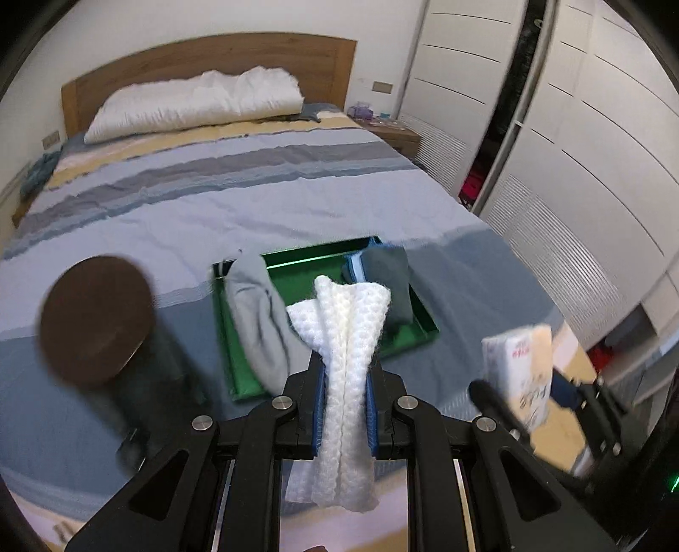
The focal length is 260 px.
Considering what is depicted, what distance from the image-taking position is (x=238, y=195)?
569 millimetres

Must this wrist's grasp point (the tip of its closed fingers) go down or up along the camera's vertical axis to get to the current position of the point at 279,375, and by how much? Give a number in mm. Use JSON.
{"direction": "down", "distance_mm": 69}

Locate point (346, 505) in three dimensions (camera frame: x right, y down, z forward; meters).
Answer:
(0.003, 0.090, 0.080)

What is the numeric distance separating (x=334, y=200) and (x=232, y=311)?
398 millimetres

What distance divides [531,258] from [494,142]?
675 millimetres

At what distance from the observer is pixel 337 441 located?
0.284 ft

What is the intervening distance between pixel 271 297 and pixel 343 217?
30.1 centimetres

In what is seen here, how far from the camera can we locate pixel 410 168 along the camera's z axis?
82.9 cm

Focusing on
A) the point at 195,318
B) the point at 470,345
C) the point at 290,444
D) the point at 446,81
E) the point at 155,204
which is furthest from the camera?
the point at 446,81

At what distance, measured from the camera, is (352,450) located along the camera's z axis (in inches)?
3.41

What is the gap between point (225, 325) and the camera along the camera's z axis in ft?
1.130

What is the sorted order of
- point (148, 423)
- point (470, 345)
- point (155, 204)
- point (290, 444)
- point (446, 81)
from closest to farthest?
point (290, 444), point (148, 423), point (470, 345), point (155, 204), point (446, 81)

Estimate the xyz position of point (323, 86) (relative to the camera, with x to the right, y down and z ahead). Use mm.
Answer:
(-97, -1168, 1224)

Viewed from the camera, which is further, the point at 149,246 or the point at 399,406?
the point at 149,246

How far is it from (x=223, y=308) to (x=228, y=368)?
9.5 cm

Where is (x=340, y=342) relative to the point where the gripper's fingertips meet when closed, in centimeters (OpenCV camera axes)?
(0.1, -1.2, -2.5)

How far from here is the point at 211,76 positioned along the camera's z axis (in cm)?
80.3

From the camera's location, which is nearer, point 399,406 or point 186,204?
point 399,406

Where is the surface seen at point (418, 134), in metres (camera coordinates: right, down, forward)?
(0.512, -0.980, 1.459)

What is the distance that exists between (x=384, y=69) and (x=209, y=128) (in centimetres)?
119.8

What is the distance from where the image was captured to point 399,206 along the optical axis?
64.7cm

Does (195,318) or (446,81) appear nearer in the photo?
(195,318)

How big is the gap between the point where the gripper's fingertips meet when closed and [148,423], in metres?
0.259

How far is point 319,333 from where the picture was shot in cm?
11.0

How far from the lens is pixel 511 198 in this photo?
45.78 inches

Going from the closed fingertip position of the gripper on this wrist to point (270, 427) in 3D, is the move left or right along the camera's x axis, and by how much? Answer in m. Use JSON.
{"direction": "left", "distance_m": 0.020}

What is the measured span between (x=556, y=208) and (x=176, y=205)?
5.030ft
